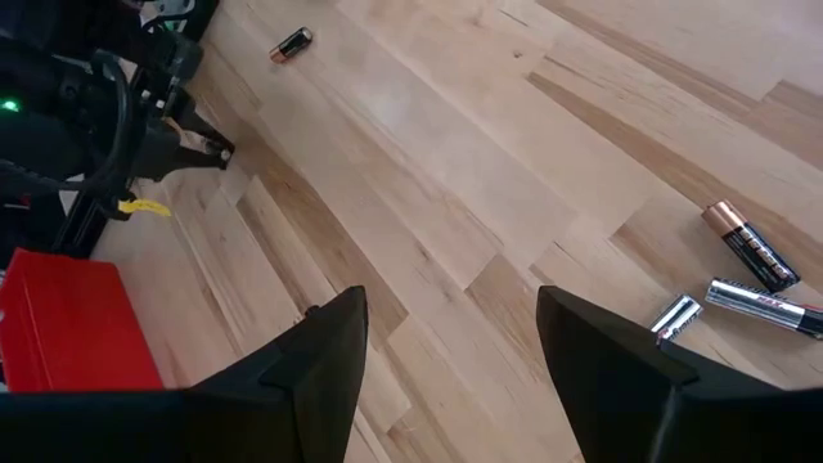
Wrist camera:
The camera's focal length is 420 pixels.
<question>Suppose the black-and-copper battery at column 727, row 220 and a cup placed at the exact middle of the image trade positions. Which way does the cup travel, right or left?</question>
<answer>Right.</answer>
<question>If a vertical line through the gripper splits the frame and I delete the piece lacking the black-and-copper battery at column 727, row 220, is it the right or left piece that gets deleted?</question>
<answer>Left.</answer>
